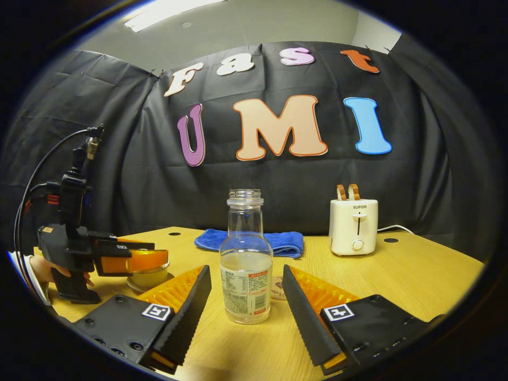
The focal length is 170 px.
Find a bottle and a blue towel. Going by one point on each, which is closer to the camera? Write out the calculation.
Bottle: at (246, 253), depth ≈ 16.6 cm
Blue towel: at (286, 242), depth ≈ 46.4 cm
Comparison: 16.6 < 46.4
Answer: bottle
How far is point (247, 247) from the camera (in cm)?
16.9
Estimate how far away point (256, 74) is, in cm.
67.9
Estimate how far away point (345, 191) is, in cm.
56.2
